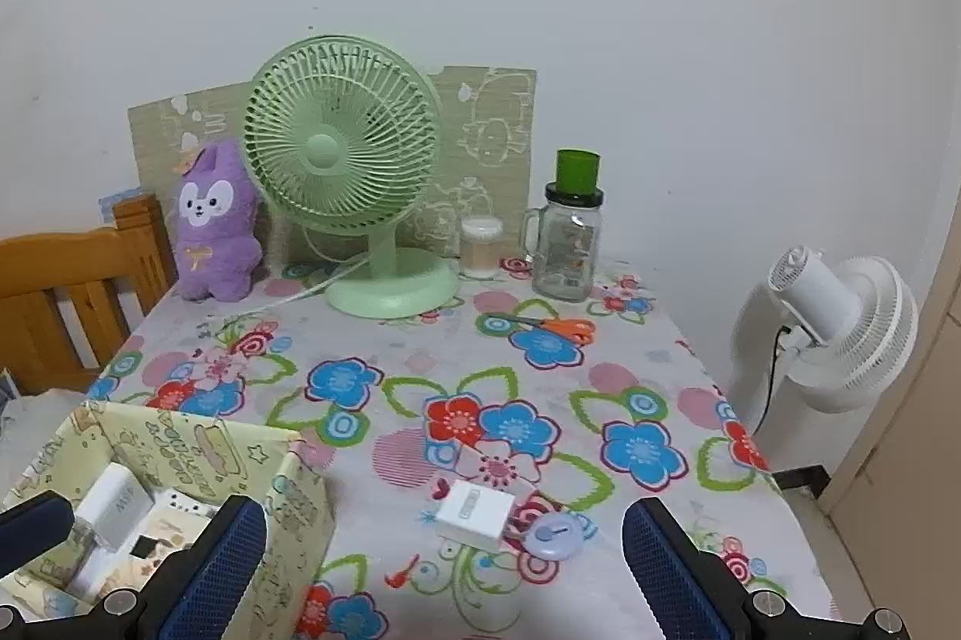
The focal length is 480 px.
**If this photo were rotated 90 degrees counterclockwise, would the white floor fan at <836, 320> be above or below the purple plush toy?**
above

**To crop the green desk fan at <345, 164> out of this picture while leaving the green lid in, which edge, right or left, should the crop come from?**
left

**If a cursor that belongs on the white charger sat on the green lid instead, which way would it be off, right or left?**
right

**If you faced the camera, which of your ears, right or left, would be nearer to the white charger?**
right

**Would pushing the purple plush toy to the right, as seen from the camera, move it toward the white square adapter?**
yes

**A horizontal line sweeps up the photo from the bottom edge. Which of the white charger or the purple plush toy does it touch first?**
the white charger

